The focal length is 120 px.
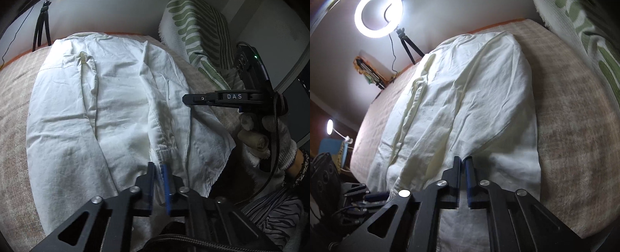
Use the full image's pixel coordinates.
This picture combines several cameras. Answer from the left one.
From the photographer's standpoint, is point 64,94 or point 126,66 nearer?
point 64,94

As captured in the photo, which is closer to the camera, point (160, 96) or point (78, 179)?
point (78, 179)

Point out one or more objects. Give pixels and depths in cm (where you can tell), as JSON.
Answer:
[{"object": "white garment", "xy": [107, 107], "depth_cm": 16.7}, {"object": "beige blanket", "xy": [11, 107]}, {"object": "white towel", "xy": [213, 135], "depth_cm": 22.0}]

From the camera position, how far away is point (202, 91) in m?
0.31

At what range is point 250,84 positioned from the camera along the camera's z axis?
0.454 feet

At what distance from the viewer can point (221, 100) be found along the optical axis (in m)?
0.14

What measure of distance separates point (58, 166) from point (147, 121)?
131mm

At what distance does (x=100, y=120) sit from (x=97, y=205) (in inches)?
4.53

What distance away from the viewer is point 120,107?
17.6cm

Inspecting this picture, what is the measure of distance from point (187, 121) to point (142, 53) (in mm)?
224

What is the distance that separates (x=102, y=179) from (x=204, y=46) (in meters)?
0.63

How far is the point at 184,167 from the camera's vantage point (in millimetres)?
149

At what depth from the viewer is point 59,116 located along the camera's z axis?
11.6cm

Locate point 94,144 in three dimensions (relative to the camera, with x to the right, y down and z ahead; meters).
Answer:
(-0.062, 0.019, 0.115)

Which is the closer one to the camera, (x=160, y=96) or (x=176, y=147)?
(x=176, y=147)

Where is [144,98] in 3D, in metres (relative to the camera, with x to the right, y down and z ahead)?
(-0.017, -0.047, 0.204)

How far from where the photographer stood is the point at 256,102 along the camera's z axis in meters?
0.10

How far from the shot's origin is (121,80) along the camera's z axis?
216 mm
